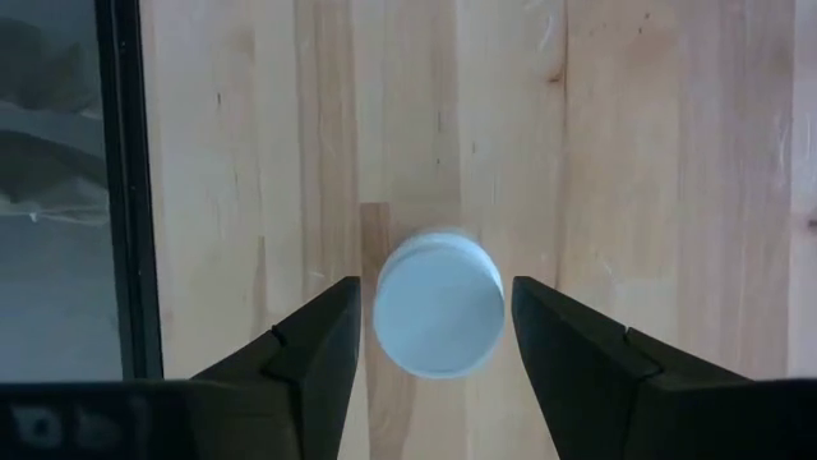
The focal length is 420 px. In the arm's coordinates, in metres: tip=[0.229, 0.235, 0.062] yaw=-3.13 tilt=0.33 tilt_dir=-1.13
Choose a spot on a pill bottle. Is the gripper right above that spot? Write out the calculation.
Pill bottle: at (438, 303)
Going straight down, the gripper lands at: (446, 301)
Gap right in the image ≈ -0.002 m
Gap up in the image ≈ 0.001 m
Image right, in the arm's axes = (cos(yaw), sin(yaw)) = (cos(-3.13), sin(-3.13)) = (-1.000, -0.012)
Image up, in the arm's axes = (-sin(yaw), cos(yaw)) = (0.012, -1.000)
Move = gap right · image right + gap up · image up = -0.002 · (-1.000, -0.012) + 0.001 · (0.012, -1.000) = (0.002, -0.001) m
New position = tip + move = (0.229, 0.235) + (0.002, -0.001) = (0.231, 0.234) m
Length of the move = √(0.002² + (-0.001)²) = 0.002 m
Lined up (within 0.02 m)? 0.002 < 0.02, so yes
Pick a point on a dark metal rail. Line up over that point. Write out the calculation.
Dark metal rail: at (124, 192)
Going straight down, the gripper lands at: (446, 301)
Gap right in the image ≈ -0.150 m
Gap up in the image ≈ 0.031 m
Image right, in the arm's axes = (cos(yaw), sin(yaw)) = (cos(-3.13), sin(-3.13)) = (-1.000, -0.012)
Image up, in the arm's axes = (-sin(yaw), cos(yaw)) = (0.012, -1.000)
Move = gap right · image right + gap up · image up = -0.150 · (-1.000, -0.012) + 0.031 · (0.012, -1.000) = (0.150, -0.029) m
New position = tip + move = (0.229, 0.235) + (0.150, -0.029) = (0.379, 0.206) m
Length of the move = √(0.150² + (-0.029)²) = 0.153 m
Lined up to begin with (within 0.02 m)? 0.153 ≥ 0.02, so no
